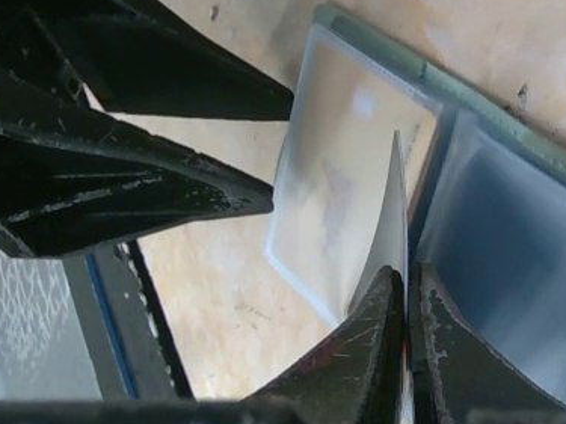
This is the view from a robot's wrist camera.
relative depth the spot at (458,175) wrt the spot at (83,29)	-6cm
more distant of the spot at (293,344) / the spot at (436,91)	the spot at (293,344)
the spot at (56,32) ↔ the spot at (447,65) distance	13cm
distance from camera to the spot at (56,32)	24cm
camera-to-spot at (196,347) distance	36cm
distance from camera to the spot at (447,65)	18cm
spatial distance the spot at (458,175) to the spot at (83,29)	14cm
